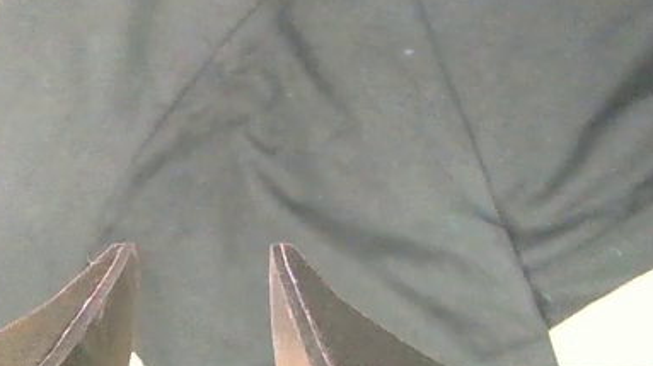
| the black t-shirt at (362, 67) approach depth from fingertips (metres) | 0.137 |
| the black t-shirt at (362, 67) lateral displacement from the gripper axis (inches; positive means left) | -2.5 |
